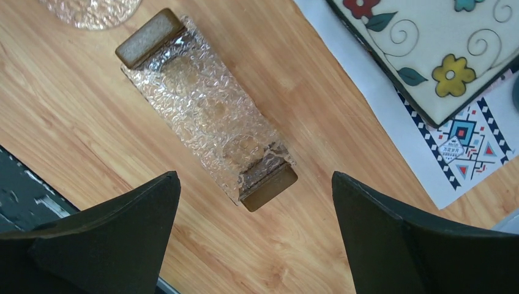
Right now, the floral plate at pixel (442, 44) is 11.6 inches from the gripper tips.
